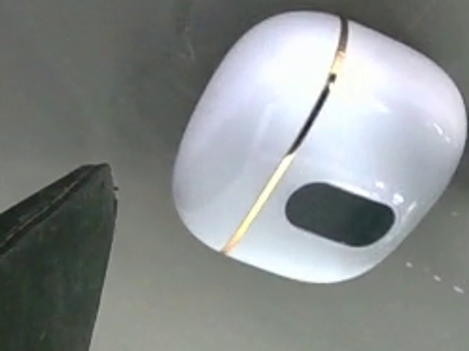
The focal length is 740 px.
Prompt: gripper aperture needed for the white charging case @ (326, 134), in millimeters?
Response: 43

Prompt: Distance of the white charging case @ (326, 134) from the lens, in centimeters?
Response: 11.9

